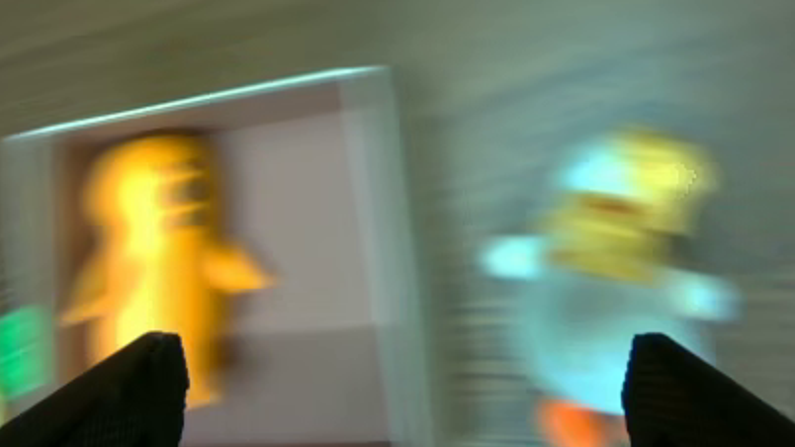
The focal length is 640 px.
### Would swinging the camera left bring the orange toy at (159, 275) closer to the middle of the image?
yes

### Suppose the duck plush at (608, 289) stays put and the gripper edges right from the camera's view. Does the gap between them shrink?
yes

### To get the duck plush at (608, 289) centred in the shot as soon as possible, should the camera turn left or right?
right

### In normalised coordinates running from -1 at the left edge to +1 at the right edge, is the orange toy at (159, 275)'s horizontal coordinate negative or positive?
negative

